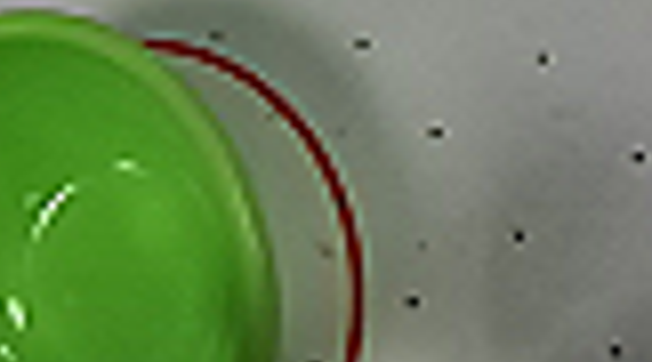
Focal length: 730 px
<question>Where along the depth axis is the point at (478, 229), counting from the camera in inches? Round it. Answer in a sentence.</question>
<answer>That's 6 inches.</answer>
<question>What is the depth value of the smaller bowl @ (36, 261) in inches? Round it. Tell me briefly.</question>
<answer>Roughly 7 inches.</answer>
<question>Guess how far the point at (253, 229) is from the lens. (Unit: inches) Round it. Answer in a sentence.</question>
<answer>I'd say 5 inches.</answer>
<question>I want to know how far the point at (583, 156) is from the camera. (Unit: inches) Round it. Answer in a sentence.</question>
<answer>It's about 6 inches away.</answer>
